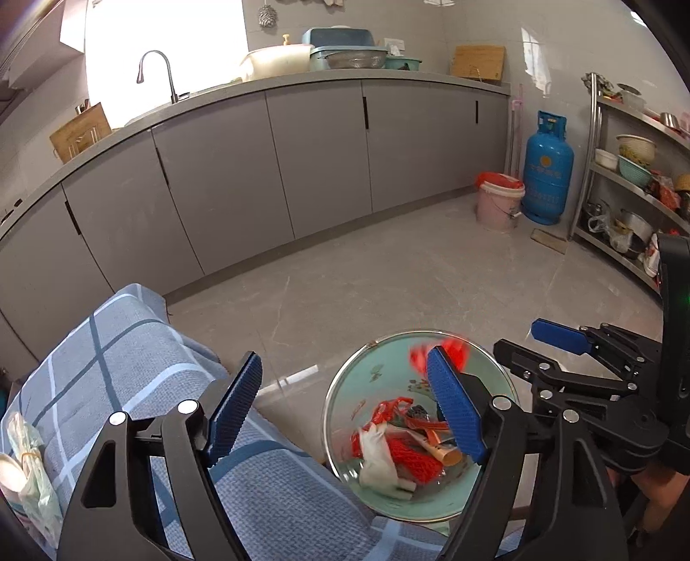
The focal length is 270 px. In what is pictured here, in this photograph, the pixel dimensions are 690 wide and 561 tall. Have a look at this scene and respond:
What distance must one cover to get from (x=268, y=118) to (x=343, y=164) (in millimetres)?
388

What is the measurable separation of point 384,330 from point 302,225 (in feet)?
1.95

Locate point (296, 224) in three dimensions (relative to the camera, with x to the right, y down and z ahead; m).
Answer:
(-0.196, -0.257, 1.130)

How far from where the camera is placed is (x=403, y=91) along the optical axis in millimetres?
974

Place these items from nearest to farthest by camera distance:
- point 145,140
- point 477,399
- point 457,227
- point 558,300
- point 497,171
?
point 477,399
point 145,140
point 558,300
point 457,227
point 497,171

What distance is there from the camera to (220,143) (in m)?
0.79

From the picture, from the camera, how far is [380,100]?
3.162 ft

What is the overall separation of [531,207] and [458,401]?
1672mm

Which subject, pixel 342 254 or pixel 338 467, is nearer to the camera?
pixel 338 467

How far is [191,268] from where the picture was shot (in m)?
0.99

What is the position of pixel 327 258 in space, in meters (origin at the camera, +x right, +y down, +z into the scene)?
(-0.064, -0.111, 1.179)

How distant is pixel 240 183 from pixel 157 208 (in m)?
0.34

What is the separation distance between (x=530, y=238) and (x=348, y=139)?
3.463ft

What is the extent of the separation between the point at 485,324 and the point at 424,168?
35.17 inches

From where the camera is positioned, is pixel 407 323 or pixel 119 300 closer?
pixel 119 300

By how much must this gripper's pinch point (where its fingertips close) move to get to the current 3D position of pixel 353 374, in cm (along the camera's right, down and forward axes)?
(1.4, 7.1, 16.5)

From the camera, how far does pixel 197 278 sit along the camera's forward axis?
1029 millimetres

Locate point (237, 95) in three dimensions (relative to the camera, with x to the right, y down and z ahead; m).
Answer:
(-0.364, -0.658, 0.713)

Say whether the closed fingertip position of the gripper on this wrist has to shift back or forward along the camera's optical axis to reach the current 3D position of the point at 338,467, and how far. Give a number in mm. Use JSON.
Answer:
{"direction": "forward", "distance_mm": 79}

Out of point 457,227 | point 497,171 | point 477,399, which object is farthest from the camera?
point 497,171

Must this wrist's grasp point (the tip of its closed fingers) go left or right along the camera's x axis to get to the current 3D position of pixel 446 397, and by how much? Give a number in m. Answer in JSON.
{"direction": "right", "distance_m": 0.043}

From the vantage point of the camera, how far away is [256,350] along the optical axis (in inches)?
32.74

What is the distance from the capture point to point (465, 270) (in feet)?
3.34

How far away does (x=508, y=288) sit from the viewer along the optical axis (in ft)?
2.98

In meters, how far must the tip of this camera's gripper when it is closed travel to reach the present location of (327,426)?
0.16

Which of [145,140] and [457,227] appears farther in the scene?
[457,227]

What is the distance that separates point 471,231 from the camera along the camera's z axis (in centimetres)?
124.3
